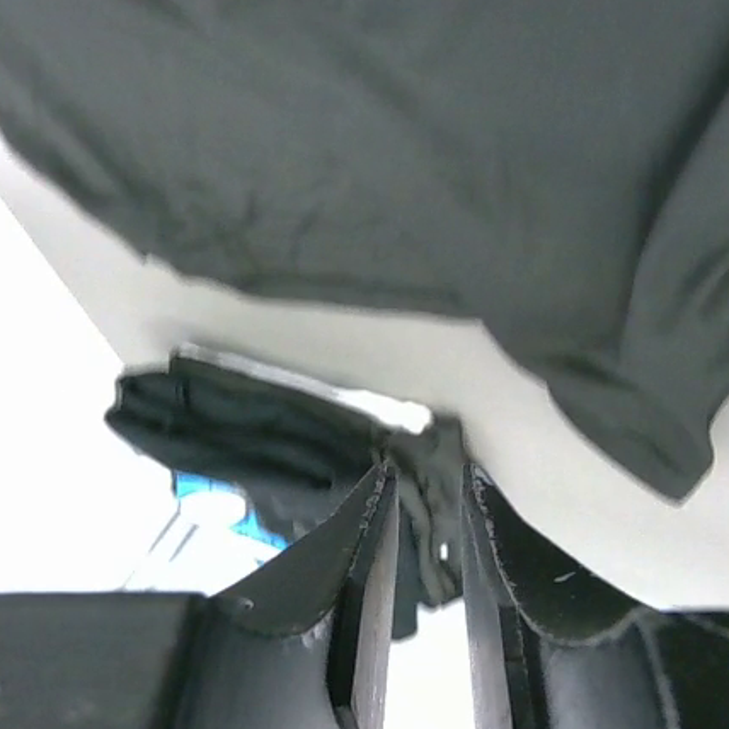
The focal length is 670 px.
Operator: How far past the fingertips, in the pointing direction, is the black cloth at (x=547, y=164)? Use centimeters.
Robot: About 12.9 cm
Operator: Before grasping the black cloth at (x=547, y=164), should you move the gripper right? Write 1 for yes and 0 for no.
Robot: 1
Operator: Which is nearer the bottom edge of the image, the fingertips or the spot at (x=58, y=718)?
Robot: The spot at (x=58, y=718)
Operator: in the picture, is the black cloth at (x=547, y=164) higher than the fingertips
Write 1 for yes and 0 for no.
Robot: 1
